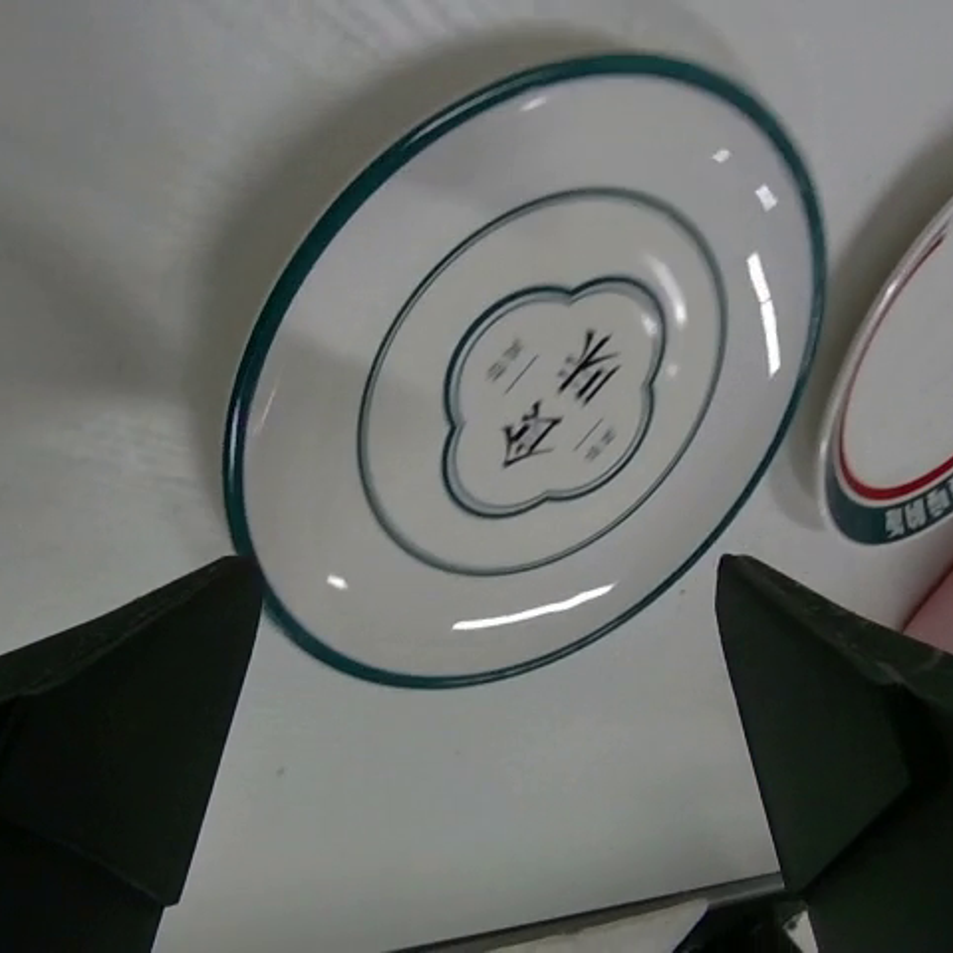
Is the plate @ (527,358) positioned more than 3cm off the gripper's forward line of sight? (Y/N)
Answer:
N.
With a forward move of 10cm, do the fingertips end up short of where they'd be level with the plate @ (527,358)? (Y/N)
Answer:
N.
